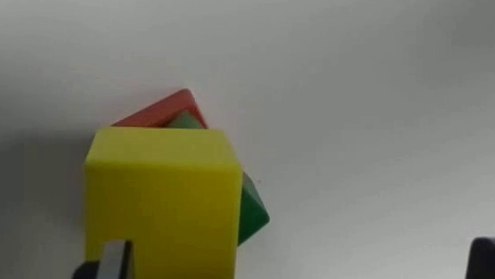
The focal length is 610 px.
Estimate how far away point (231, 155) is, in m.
0.20
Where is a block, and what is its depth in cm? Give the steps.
Location: (163, 172)
Opposite edges: (85, 214), (237, 218)
Span in pixels = √((237 - 85)² + (218 - 214)²) = 152 px
Real span ≈ 4.7 cm
Depth = focal length · real span / span in pixels = 610 · 4.7 / 152 = 18.9 cm
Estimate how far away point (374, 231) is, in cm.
35.7
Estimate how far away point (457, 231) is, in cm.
35.8
